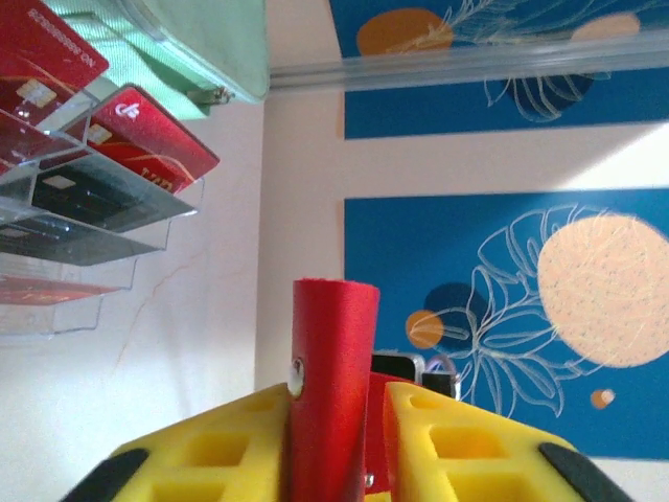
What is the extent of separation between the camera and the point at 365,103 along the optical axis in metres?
0.756

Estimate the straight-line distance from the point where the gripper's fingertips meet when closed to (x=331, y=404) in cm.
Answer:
3.2

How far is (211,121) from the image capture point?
49.1 cm

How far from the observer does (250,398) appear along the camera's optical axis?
8.1cm

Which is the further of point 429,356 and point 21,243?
point 429,356

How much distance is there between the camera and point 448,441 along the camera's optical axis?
0.233ft

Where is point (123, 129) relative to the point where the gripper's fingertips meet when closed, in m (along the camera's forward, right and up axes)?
(0.091, -0.097, 0.090)

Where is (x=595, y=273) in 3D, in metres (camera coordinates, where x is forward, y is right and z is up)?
(0.655, 0.419, -0.037)

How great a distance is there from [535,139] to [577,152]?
2.78 inches

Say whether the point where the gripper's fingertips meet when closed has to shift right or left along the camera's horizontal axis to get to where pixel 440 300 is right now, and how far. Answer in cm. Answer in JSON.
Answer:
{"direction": "right", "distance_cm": 17.3}

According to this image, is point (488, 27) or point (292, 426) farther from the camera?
point (488, 27)

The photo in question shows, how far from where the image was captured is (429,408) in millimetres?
77

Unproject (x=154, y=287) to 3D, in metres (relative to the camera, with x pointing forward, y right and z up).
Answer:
(0.371, -0.164, -0.033)

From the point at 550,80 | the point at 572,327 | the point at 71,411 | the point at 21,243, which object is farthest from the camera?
the point at 550,80

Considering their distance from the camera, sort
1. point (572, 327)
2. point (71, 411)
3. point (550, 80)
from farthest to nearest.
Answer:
point (550, 80) → point (572, 327) → point (71, 411)

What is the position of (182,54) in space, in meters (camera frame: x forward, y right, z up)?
(0.260, -0.097, 0.125)

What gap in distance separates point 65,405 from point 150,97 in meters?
0.215

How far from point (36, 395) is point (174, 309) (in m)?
0.161

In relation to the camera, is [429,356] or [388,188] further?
[388,188]

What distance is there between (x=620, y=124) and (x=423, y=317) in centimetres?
46.5

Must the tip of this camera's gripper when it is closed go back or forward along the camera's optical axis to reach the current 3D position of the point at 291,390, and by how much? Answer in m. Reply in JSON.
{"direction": "back", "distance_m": 0.025}

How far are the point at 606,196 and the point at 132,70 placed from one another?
70.9 cm

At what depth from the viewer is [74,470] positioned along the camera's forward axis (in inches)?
10.86

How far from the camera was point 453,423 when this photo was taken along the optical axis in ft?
0.232

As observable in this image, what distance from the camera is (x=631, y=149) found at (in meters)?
0.678

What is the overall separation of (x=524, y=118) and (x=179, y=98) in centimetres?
61.1

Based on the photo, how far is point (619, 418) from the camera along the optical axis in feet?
2.029
